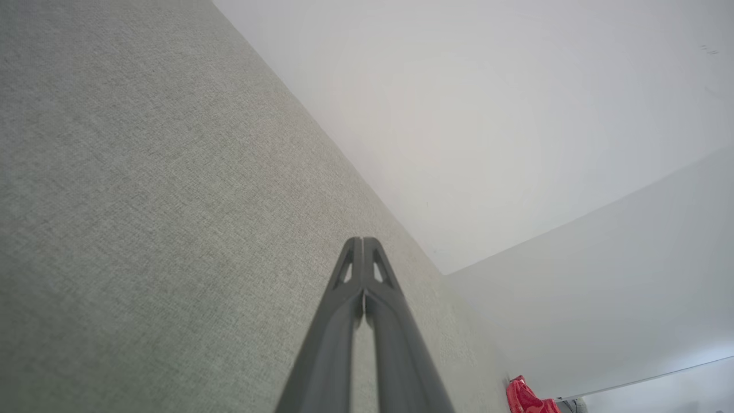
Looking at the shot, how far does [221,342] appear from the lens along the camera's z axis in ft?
0.543

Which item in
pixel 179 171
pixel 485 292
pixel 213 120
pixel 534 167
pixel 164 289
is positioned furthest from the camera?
pixel 485 292

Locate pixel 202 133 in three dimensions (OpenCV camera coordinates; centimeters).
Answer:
(-13.5, -5.5, 23.2)

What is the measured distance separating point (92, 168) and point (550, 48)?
0.686m

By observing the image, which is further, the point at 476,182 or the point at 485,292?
the point at 485,292

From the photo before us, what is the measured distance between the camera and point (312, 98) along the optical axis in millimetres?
637

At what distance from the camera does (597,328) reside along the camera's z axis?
89.3 centimetres

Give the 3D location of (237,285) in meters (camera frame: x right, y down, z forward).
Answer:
(-0.086, 0.058, 0.188)

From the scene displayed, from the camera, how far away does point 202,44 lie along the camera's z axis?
31.1 centimetres

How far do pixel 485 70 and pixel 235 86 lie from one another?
18.87 inches

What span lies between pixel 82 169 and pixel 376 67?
0.542 metres

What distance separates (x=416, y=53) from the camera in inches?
22.21

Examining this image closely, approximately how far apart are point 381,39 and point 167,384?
606 millimetres

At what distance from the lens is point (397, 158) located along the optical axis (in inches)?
26.94

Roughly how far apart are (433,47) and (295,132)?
364mm

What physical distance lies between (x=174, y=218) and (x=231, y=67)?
23.4 centimetres

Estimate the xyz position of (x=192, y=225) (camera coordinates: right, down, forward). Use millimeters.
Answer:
(-114, 16, 184)

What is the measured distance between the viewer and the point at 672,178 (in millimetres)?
622

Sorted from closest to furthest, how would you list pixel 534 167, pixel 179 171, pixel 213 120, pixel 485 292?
pixel 179 171
pixel 213 120
pixel 534 167
pixel 485 292

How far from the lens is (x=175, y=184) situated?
18.8 cm

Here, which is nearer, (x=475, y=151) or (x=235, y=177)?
(x=235, y=177)

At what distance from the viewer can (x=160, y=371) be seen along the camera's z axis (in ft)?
0.454
